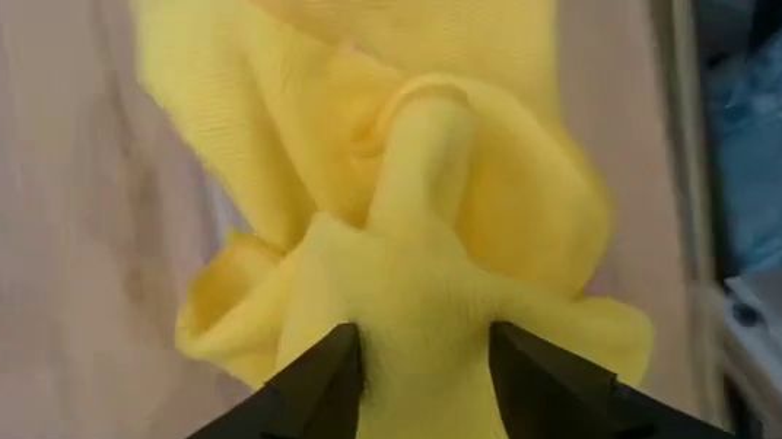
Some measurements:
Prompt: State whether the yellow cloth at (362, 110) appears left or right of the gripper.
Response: Looks like left.

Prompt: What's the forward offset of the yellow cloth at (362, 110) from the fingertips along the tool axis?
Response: Still 69 mm.

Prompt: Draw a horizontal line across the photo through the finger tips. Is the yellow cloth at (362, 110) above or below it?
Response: In the photo, the yellow cloth at (362, 110) is above the finger tips.

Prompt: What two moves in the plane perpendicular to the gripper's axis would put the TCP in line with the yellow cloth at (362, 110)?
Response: It's 15 mm left and 51 mm up.

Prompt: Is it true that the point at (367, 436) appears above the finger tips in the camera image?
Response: No.

